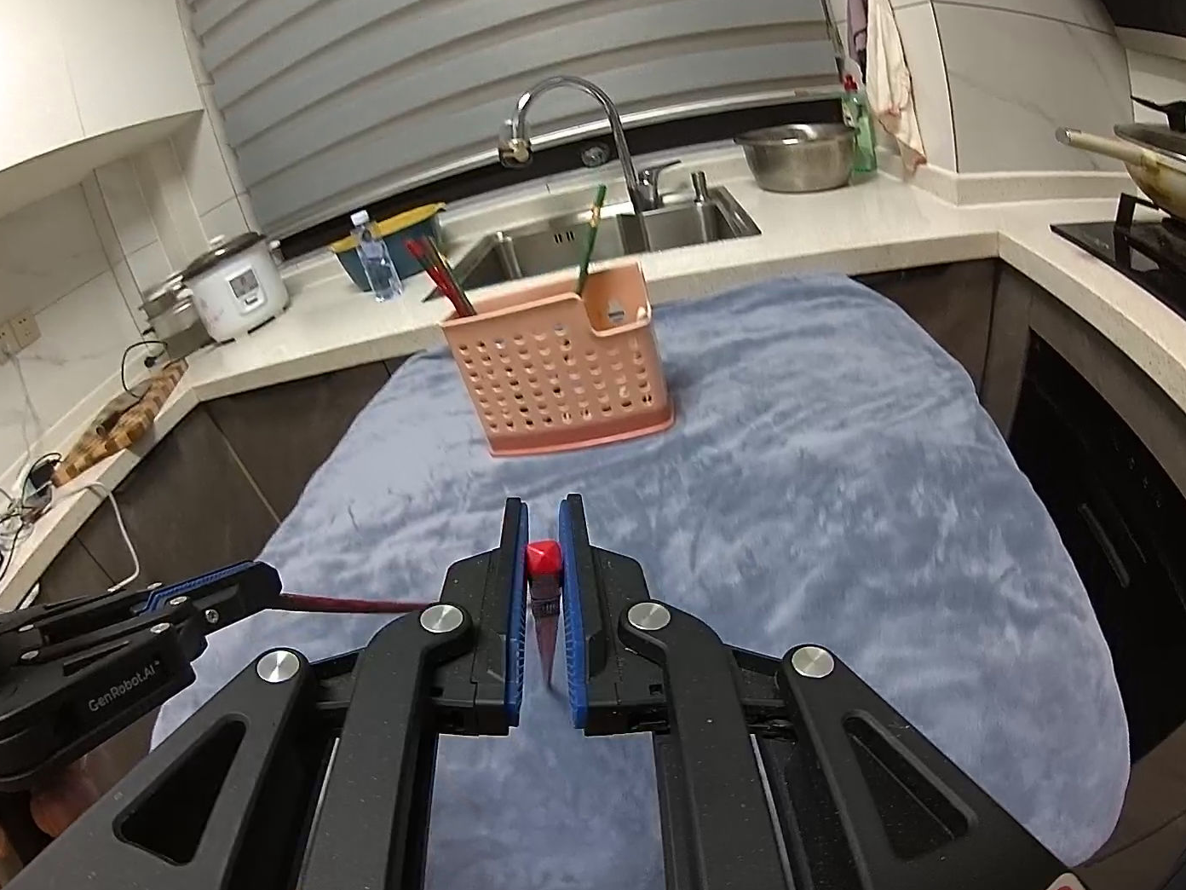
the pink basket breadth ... 17.9 centimeters
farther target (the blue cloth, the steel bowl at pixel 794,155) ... the steel bowl
